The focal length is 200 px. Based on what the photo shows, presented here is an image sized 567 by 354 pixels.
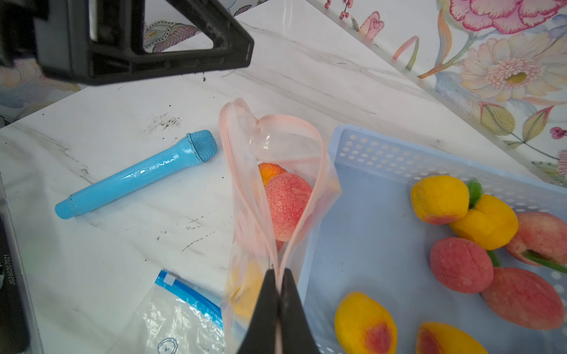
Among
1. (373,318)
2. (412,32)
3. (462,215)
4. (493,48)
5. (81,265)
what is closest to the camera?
(373,318)

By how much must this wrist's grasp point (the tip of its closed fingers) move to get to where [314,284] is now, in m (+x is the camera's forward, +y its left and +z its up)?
(0.169, -0.050, -0.092)

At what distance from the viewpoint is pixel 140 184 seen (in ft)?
0.982

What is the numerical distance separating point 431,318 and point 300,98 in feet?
1.203

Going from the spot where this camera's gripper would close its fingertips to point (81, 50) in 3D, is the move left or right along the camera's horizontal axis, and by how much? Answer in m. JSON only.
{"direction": "left", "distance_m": 0.082}

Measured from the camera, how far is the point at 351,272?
270 mm

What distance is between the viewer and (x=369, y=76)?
41.6 cm

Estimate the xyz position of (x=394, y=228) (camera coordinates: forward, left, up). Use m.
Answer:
(0.292, -0.174, -0.081)

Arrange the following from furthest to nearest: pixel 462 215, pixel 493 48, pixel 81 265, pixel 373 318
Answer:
pixel 493 48
pixel 81 265
pixel 462 215
pixel 373 318

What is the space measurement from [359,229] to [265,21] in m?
0.484

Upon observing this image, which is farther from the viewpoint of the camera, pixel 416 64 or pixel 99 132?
pixel 416 64

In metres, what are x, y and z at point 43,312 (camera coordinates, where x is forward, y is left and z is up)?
(0.251, 0.295, -0.170)

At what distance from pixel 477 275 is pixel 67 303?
50.2 cm

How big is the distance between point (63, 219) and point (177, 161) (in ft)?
0.613

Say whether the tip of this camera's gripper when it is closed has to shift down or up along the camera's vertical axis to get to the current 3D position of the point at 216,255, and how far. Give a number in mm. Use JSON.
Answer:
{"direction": "down", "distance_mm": 62}

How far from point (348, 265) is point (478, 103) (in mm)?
391

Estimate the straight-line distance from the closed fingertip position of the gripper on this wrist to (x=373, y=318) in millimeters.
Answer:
177

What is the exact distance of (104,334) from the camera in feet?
0.799

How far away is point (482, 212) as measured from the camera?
0.828 ft

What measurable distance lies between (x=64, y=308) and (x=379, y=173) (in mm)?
470

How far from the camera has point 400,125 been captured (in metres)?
0.369

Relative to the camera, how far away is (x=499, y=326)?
24.7 cm

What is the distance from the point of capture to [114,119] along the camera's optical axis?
0.365 m

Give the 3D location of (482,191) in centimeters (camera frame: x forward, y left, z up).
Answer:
(26.7, -27.8, -2.7)

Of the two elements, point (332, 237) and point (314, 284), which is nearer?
point (314, 284)

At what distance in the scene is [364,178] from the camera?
322 millimetres

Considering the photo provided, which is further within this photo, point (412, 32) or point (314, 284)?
point (412, 32)
